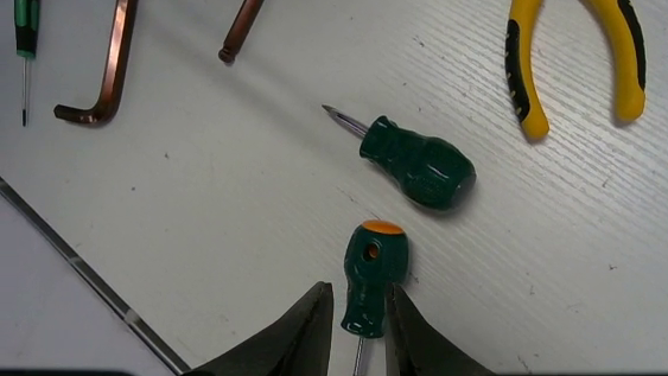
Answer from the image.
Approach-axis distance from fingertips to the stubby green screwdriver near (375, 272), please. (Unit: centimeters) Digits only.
5.2
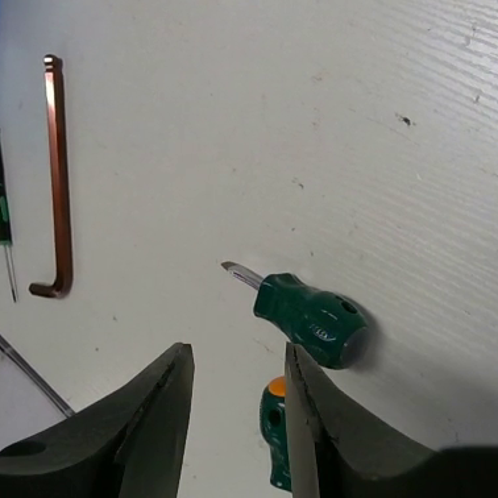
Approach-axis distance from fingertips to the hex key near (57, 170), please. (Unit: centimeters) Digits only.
22.6
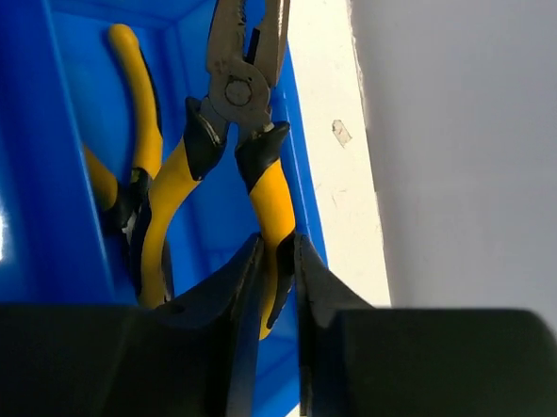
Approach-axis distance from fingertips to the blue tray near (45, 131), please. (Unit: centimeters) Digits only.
1.9
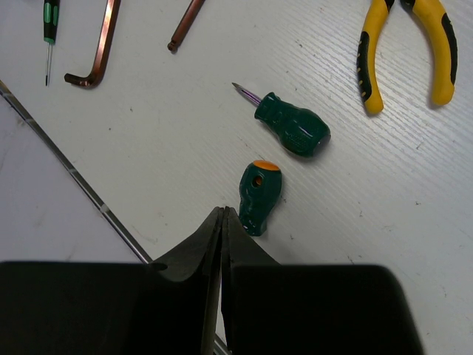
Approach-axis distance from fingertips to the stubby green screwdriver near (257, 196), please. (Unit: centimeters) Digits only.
5.1
